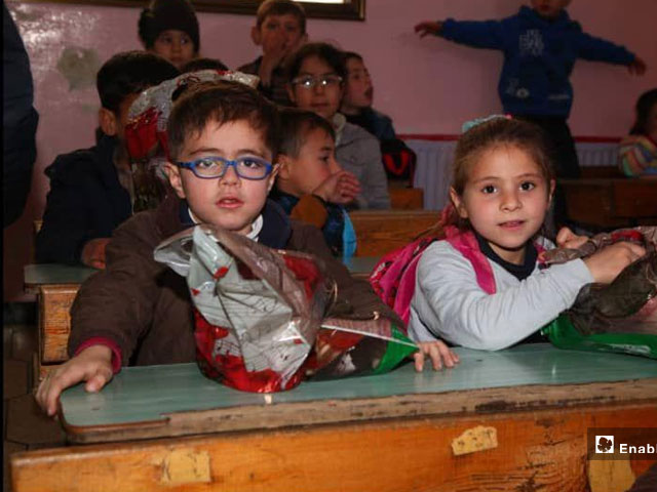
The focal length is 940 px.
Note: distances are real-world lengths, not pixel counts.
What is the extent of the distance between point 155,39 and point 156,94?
2.39m

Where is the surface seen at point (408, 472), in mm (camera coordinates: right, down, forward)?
(112, 317, 1312)

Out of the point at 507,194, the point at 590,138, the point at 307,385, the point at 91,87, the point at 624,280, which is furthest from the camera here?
the point at 590,138

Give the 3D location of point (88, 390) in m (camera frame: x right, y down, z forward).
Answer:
(-0.35, 0.21, 1.39)

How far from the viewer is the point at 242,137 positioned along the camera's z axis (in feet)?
6.03

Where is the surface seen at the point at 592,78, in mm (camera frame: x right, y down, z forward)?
(1934, -1228, 6815)

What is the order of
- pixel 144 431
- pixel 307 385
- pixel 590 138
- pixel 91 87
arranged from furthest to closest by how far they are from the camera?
pixel 590 138
pixel 91 87
pixel 307 385
pixel 144 431

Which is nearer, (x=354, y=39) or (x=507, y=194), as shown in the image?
(x=507, y=194)

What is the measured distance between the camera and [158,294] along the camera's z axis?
1834mm

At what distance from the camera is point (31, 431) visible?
3.41 meters

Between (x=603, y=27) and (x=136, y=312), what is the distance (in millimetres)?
5810

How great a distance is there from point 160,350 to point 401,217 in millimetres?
1577

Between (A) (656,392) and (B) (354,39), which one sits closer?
(A) (656,392)

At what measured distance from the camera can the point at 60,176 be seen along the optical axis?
2986mm

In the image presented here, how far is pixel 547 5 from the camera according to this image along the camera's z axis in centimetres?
624

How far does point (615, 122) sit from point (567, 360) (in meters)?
5.65

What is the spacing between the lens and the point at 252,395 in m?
1.36

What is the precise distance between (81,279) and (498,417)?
4.39 ft

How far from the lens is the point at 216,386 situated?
1.41m

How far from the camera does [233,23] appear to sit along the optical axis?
579 centimetres

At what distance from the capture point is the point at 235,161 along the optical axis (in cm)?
184

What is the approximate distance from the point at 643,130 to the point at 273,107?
5.24m

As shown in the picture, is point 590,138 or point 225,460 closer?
point 225,460
